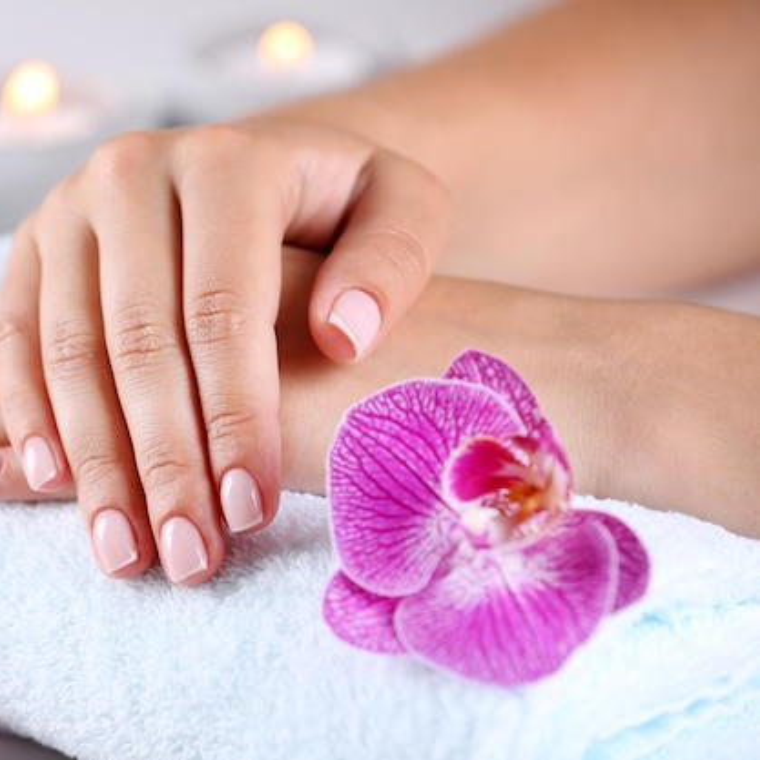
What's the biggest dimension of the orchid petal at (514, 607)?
4.3 centimetres

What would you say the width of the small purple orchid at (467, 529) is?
6.3 centimetres

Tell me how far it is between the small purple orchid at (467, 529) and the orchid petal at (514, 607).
2.0 centimetres

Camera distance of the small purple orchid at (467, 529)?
44.7 centimetres

